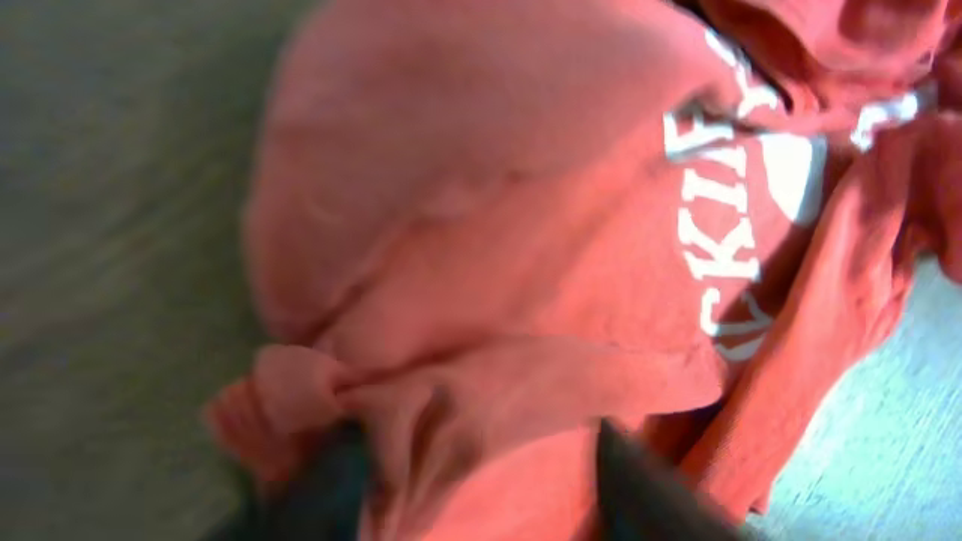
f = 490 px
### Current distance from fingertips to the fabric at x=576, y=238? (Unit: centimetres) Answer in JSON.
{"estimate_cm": 6.5}

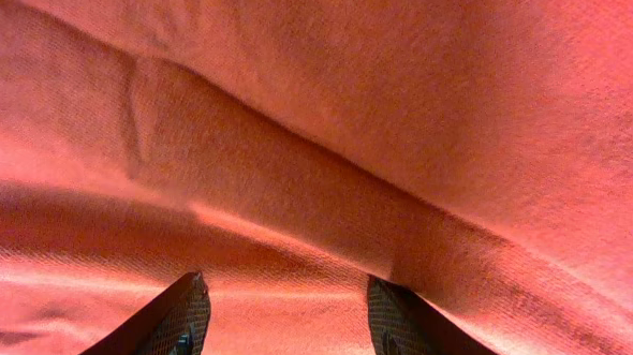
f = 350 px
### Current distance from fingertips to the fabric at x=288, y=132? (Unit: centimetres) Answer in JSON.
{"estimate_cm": 4.4}

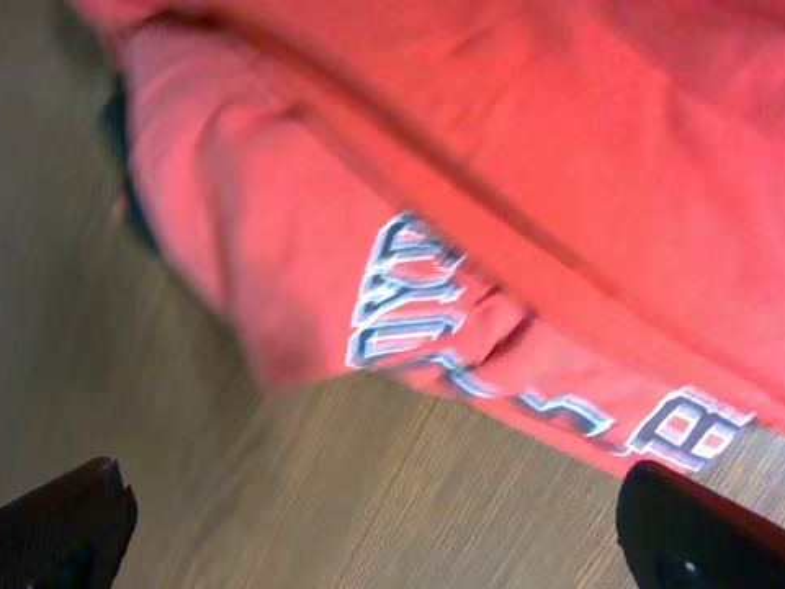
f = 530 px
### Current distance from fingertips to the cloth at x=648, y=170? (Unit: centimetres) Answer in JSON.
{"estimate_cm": 19.0}

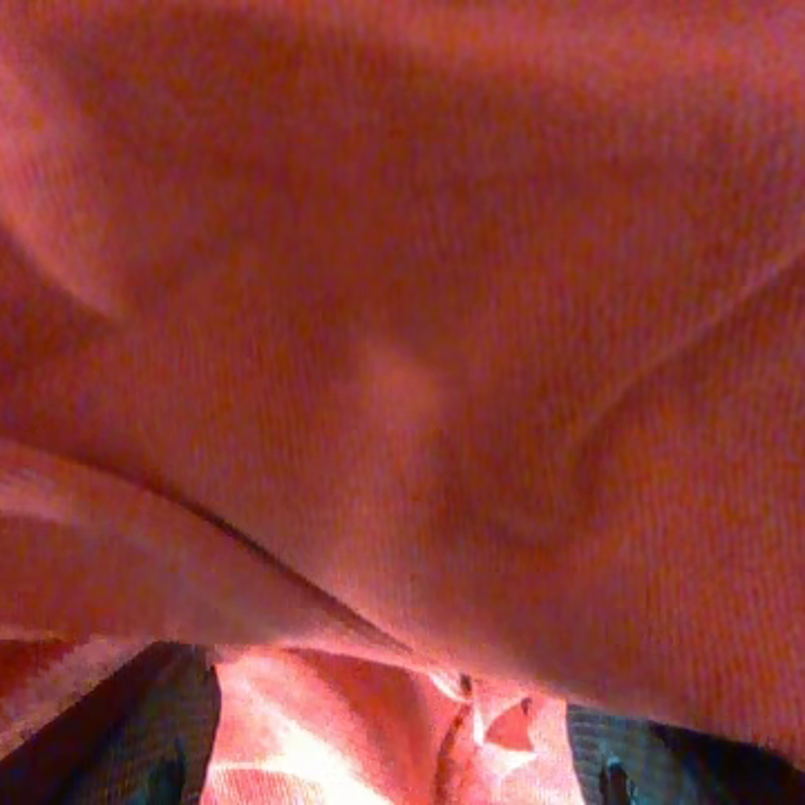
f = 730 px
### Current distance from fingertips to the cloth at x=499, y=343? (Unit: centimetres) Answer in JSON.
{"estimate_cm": 4.6}

